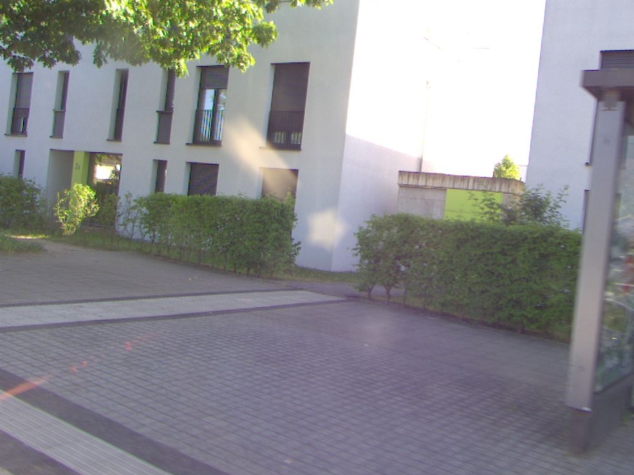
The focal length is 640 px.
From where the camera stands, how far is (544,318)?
808 centimetres

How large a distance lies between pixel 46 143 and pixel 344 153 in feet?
43.5

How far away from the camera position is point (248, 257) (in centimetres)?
1159

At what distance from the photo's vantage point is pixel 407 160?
19127 mm

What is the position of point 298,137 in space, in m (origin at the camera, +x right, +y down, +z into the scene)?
(-0.47, -2.66, 17.82)

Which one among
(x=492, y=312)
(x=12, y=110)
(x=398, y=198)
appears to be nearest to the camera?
(x=492, y=312)

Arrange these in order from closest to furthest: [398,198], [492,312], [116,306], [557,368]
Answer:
[557,368], [116,306], [492,312], [398,198]

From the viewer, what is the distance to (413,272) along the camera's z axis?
9471mm

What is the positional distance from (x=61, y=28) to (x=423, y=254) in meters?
8.77

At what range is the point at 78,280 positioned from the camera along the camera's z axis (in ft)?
30.3

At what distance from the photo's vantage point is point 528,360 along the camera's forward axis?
6.64 metres

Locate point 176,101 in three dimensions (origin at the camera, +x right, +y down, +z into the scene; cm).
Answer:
(-429, -409, 2048)

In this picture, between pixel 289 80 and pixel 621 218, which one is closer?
pixel 621 218

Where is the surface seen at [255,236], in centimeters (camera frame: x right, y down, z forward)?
(-106, -2, 1145)

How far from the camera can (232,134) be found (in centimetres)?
1896

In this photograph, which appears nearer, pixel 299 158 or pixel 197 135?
pixel 299 158

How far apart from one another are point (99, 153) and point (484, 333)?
17999mm

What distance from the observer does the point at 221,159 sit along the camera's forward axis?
1923cm

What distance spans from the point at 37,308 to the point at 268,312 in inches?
99.7

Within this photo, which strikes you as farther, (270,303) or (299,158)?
(299,158)

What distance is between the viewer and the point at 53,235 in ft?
53.8

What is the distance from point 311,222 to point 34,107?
13732 millimetres

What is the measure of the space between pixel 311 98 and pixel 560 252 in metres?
10.6
